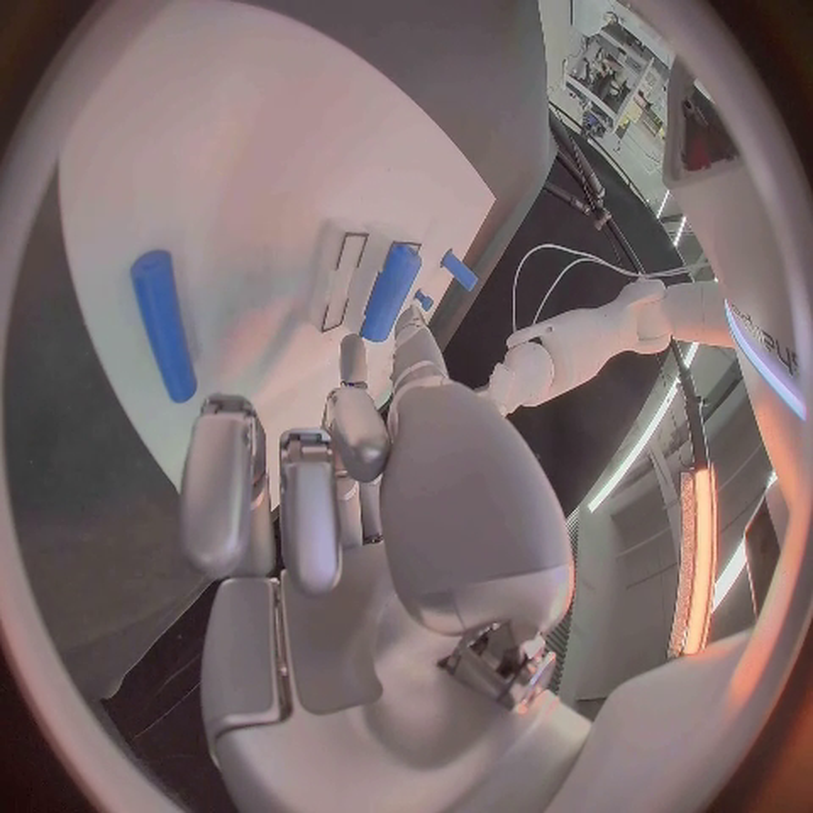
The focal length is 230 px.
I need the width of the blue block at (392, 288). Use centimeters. roughly 2.3 centimeters
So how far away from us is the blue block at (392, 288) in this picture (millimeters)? 147 millimeters from the camera.
